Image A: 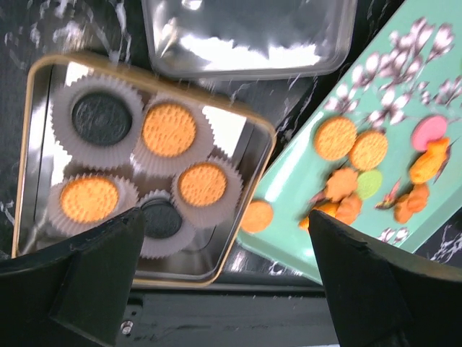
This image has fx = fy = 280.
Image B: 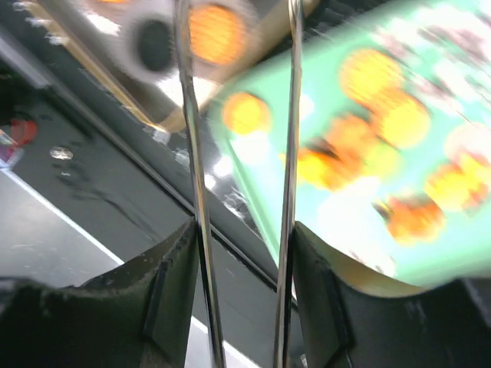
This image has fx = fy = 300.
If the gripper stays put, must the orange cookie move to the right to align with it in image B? No.
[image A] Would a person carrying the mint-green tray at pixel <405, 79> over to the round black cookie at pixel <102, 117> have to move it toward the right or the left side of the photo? Left.
